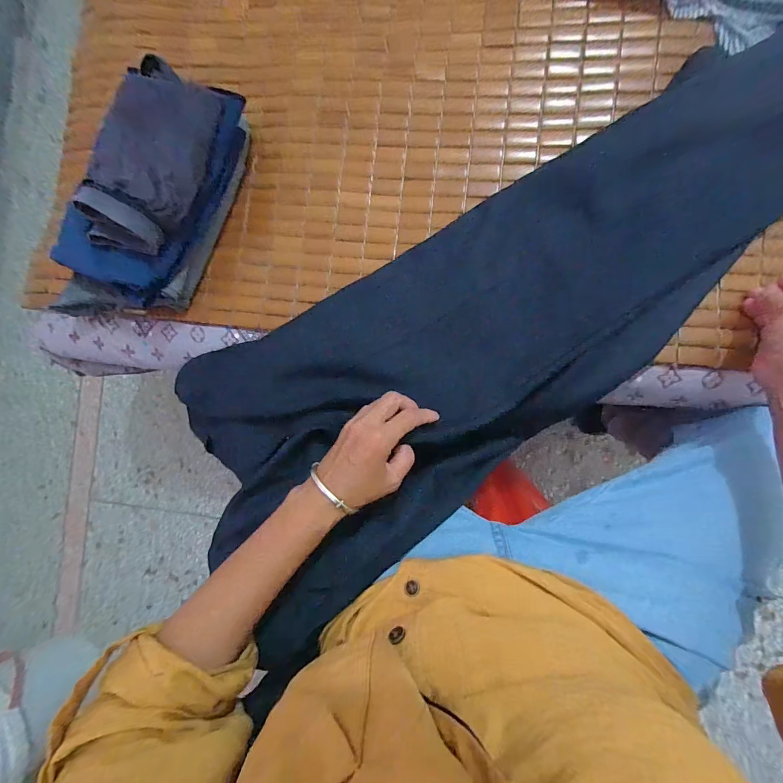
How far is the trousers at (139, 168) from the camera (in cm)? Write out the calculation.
Edge pixels: (167, 64), (93, 242)
Actual size ≈ 21.5 cm
Size in pixels = √((167 - 93)² + (242 - 64)²) = 193 px
Focal length ≈ 380 px
Distance = focal length × actual size / size in pixels = 380 × 21.5 / 193 = 42.3 cm
